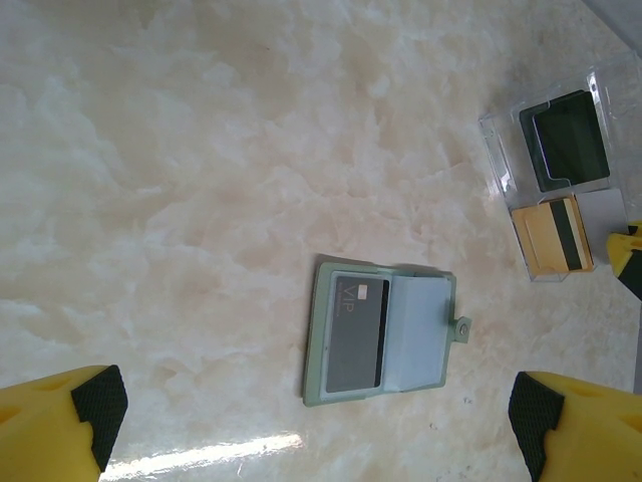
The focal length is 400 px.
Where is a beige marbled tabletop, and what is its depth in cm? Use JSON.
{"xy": [151, 151], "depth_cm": 22.6}
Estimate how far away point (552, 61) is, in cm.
45.8
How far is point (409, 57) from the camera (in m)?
0.334
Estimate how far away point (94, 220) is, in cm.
21.1
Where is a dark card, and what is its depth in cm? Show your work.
Location: (358, 332)
Edge pixels: (351, 390), (362, 277)
Apparent size = sqrt((362 - 351)^2 + (390 - 277)^2) = 114 px
Real size ≈ 8.6 cm
Depth = focal length * real size / apparent size = 400 * 8.6 / 114 = 30.2 cm
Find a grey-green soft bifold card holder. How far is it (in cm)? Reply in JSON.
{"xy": [416, 332], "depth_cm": 33.3}
